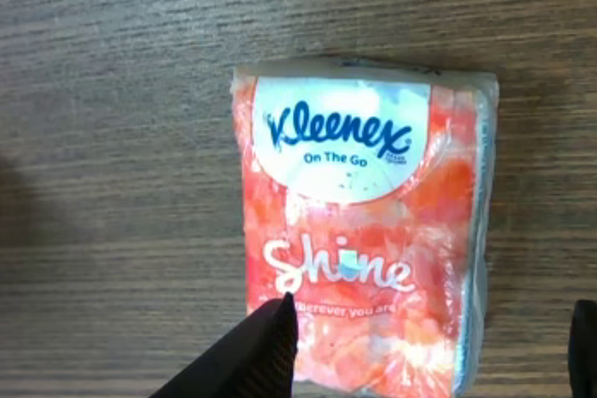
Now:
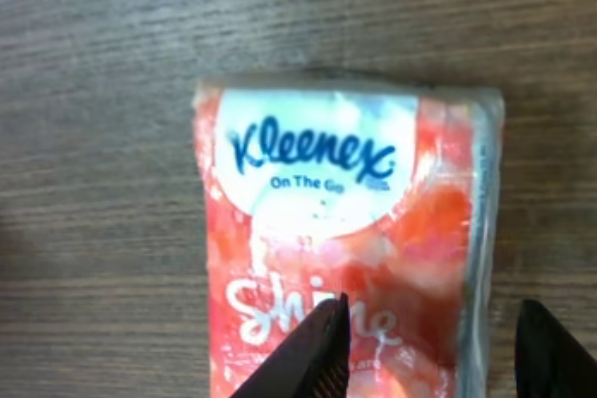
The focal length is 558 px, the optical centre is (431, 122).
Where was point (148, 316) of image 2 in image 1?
[178, 274]
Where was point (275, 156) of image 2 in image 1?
[307, 136]
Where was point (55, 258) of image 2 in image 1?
[88, 224]
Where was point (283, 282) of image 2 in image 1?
[313, 242]
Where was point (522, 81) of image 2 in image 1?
[514, 66]
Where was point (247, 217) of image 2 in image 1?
[283, 187]
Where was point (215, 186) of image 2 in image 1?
[254, 161]
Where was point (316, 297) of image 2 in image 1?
[341, 255]
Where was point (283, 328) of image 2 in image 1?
[313, 280]
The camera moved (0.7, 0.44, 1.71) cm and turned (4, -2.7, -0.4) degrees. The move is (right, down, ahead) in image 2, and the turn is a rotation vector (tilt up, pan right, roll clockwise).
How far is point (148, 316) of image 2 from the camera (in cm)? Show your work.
In image 1: (178, 274)
Lens distortion: small
Without the rotation = (178, 274) rotated by (-4, 2.7, 0.4) degrees = (203, 311)
Shift in x = 203 − 148 = 55 px
Pixels from centre = 203 − 431 = -228 px
Depth = (focal length × move right − pixels from centre × move ahead) / shift = (558 × 0.7 − (-228) × 1.71) / 55 = (390.6 − (-389.88)) / 55 = 780.48 / 55 = 14.2 cm
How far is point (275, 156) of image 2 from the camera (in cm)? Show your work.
In image 1: (307, 136)
Lens distortion: small
Without the rotation = (307, 136) rotated by (-4, 2.7, 0.4) degrees = (334, 174)
Shift in x = 334 − 275 = 59 px
Pixels from centre = 334 − 431 = -97 px
Depth = (focal length × move right − pixels from centre × move ahead) / shift = (558 × 0.7 − (-97) × 1.71) / 59 = (390.6 − (-165.87)) / 59 = 556.47 / 59 = 9.4 cm
